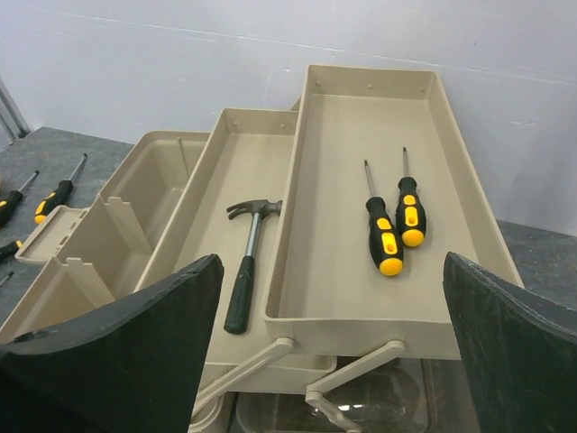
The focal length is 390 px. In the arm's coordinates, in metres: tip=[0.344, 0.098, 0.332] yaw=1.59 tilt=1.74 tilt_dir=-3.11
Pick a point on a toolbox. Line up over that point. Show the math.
Toolbox: pixel (361, 119)
Going straight down, the gripper lands at: (325, 404)
Gap right in the picture: about 0.038 m
Gap up in the picture: about 0.345 m
Picture right, in the arm's axes = (cos(yaw), sin(yaw)) = (cos(1.59), sin(1.59)) = (-0.019, 1.000)
Picture up, in the arm's axes = (-sin(yaw), cos(yaw)) = (-1.000, -0.019)
Move = gap right * picture right + gap up * picture up = 0.038 * (-0.019, 1.000) + 0.345 * (-1.000, -0.019) = (-0.346, 0.031) m
New position = tip + move = (0.344, 0.098) + (-0.346, 0.031) = (-0.002, 0.129) m
Length of the move = sqrt((-0.346)^2 + 0.031^2) = 0.347 m
Lined up before moving (within 0.02 m)? 0.347 >= 0.02, so no
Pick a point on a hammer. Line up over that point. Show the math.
Hammer: pixel (261, 207)
Going straight down, the gripper lands at: (325, 404)
Gap right in the picture: about -0.075 m
Gap up in the picture: about 0.232 m
Picture right, in the arm's axes = (cos(yaw), sin(yaw)) = (cos(1.59), sin(1.59)) = (-0.019, 1.000)
Picture up, in the arm's axes = (-sin(yaw), cos(yaw)) = (-1.000, -0.019)
Move = gap right * picture right + gap up * picture up = -0.075 * (-0.019, 1.000) + 0.232 * (-1.000, -0.019) = (-0.231, -0.079) m
New position = tip + move = (0.344, 0.098) + (-0.231, -0.079) = (0.113, 0.019) m
Length of the move = sqrt((-0.231)^2 + (-0.079)^2) = 0.244 m
Lined up before moving (within 0.02 m)? 0.244 >= 0.02, so no
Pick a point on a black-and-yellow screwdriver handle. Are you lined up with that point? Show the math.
Black-and-yellow screwdriver handle: pixel (409, 211)
Going straight down, the gripper lands at: (325, 404)
Gap right in the picture: about 0.067 m
Gap up in the picture: about 0.150 m
Picture right, in the arm's axes = (cos(yaw), sin(yaw)) = (cos(1.59), sin(1.59)) = (-0.019, 1.000)
Picture up, in the arm's axes = (-sin(yaw), cos(yaw)) = (-1.000, -0.019)
Move = gap right * picture right + gap up * picture up = 0.067 * (-0.019, 1.000) + 0.150 * (-1.000, -0.019) = (-0.151, 0.064) m
New position = tip + move = (0.344, 0.098) + (-0.151, 0.064) = (0.193, 0.162) m
Length of the move = sqrt((-0.151)^2 + 0.064^2) = 0.164 m
Lined up (within 0.02 m)? 0.164 >= 0.02, so no
